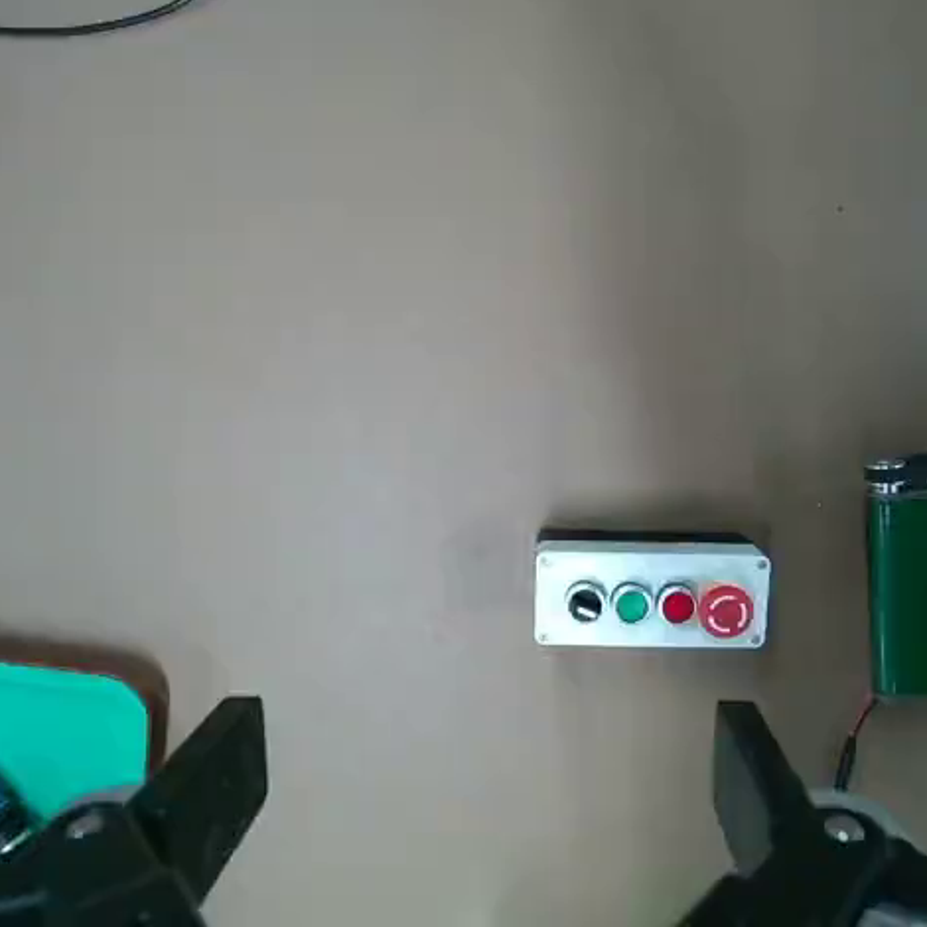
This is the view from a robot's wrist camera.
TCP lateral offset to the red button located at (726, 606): right by 13.6cm
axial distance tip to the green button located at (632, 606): 38.3cm
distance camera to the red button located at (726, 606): 53.9cm
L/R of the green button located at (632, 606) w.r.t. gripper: right
